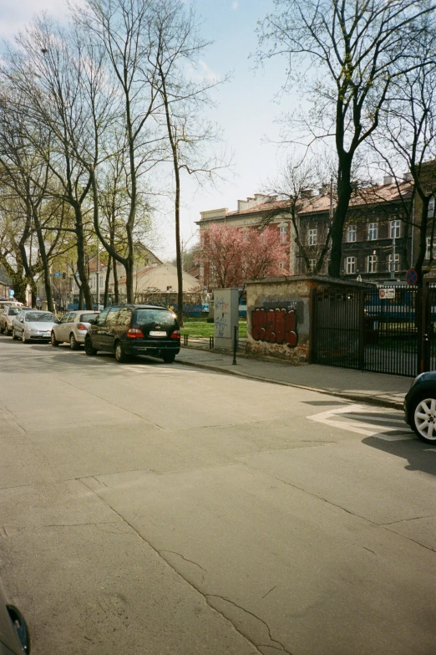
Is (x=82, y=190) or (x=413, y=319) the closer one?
(x=413, y=319)

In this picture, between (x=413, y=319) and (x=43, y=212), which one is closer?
(x=413, y=319)

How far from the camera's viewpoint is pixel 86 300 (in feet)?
117

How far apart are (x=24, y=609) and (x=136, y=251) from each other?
38738 mm

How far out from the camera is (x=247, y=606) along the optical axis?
321 cm

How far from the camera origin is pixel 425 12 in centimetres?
2005

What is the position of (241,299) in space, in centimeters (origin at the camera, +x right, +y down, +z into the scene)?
(86, -100, 2111)

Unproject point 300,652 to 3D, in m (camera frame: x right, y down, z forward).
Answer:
(0.40, 1.56, 2.81)

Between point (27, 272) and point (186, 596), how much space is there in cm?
4611

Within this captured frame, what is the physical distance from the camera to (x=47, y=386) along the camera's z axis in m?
12.2

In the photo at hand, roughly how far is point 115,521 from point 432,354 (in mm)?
10063

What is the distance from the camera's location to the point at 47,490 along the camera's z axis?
5.25 m

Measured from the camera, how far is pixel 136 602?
3.24 meters

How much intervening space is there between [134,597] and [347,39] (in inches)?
863

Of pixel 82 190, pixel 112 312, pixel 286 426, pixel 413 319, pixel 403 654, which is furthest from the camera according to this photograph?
pixel 82 190

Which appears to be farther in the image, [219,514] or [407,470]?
[407,470]

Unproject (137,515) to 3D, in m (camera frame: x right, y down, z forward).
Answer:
(-0.64, 1.49, 4.62)

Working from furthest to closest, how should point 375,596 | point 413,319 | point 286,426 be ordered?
point 413,319
point 286,426
point 375,596

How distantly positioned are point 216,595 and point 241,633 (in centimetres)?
40

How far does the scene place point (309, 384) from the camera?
13.2 meters

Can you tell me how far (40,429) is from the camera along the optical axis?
7.85 m

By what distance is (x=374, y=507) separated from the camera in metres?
4.95

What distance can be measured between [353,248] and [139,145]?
41445 mm
